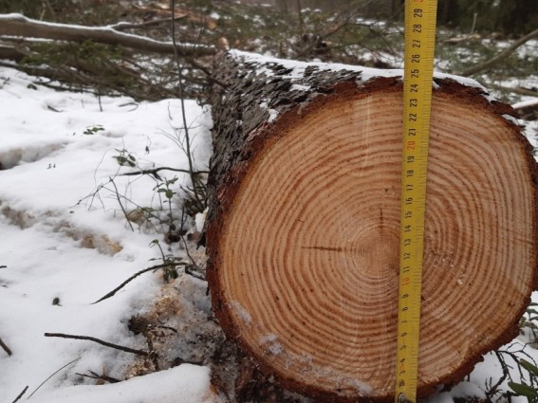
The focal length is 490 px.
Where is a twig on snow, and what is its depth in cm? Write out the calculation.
Location: (99, 342)
Edge pixels: (45, 332), (148, 353)
Apparent size = sqrt((148 - 45)**2 + (353 - 332)**2) = 105 px
Physical size ~ 8.5 cm
Depth = focal length * physical size / apparent size = 490 * 8.5 / 105 = 39.7 cm
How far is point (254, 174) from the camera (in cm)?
35.4
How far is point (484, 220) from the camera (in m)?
0.368
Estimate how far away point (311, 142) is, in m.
0.356
